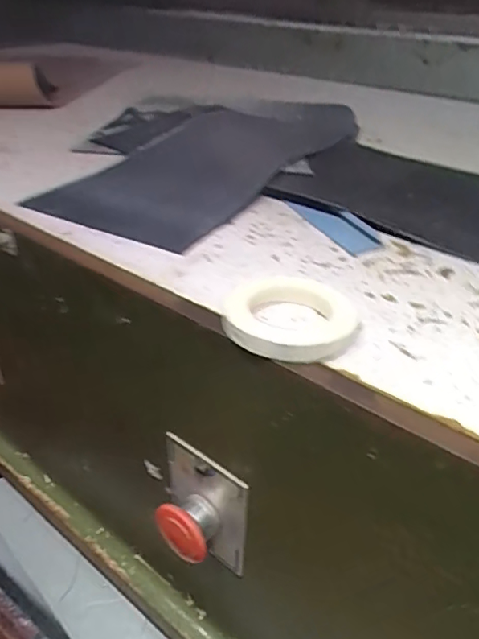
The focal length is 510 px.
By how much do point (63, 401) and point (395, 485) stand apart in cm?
31.2

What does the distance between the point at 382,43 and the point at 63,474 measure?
1.313m

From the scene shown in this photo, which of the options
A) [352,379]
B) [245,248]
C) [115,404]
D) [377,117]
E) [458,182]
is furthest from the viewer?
[377,117]

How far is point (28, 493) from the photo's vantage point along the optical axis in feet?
1.632

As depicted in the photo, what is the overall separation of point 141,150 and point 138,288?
22.5 cm

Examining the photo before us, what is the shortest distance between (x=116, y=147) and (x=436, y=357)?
34.6cm

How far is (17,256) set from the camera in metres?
0.339

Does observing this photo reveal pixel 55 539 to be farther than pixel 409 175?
Yes

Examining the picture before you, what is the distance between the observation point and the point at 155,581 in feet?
1.368

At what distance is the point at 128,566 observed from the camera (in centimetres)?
43.1

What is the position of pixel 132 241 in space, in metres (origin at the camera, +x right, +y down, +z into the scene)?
(-0.067, -0.049, 0.320)

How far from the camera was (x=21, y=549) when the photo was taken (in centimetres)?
47.8

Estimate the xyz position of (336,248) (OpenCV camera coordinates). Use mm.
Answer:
(60, -44, 317)

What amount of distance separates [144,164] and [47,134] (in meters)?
0.153

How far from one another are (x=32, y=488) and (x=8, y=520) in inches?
1.69

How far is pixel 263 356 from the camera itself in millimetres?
227

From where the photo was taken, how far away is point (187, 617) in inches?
15.64

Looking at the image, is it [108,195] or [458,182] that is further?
[458,182]

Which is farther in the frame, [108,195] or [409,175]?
[409,175]

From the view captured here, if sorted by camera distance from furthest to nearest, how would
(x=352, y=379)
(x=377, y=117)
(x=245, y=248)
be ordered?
(x=377, y=117) > (x=245, y=248) > (x=352, y=379)

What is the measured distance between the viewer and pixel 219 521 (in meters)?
0.311

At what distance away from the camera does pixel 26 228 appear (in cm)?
33.0

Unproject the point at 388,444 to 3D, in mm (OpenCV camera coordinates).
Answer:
(59, 49, 203)
